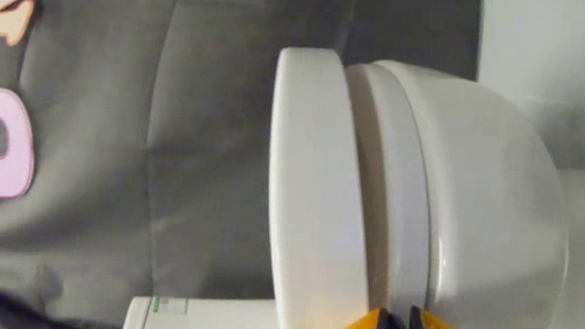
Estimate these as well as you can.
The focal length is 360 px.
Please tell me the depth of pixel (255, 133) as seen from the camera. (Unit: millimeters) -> 705
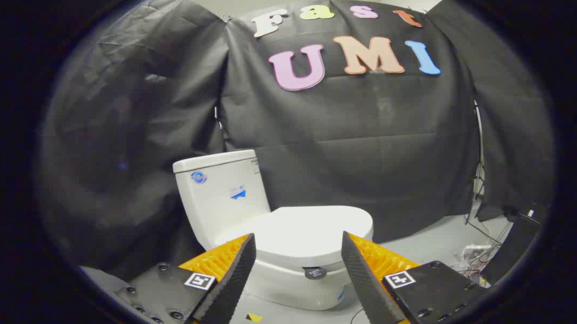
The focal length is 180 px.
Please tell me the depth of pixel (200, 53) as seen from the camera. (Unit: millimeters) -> 744
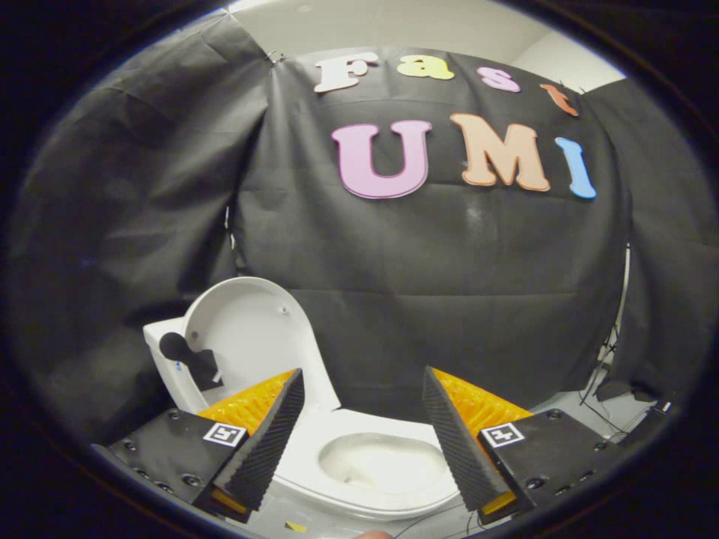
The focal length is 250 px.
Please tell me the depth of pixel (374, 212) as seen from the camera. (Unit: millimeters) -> 705
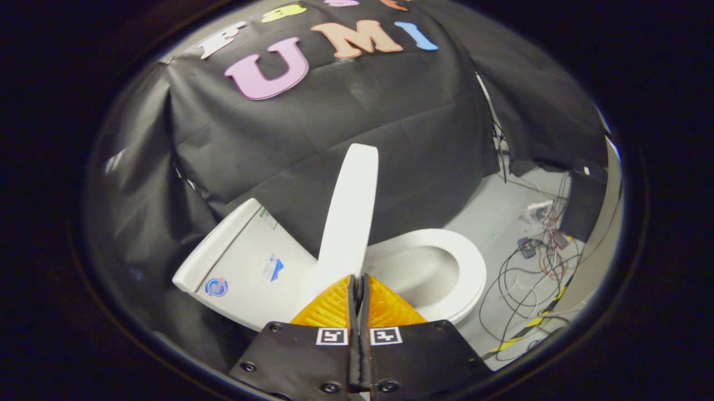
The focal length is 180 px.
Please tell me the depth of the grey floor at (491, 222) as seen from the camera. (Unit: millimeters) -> 823
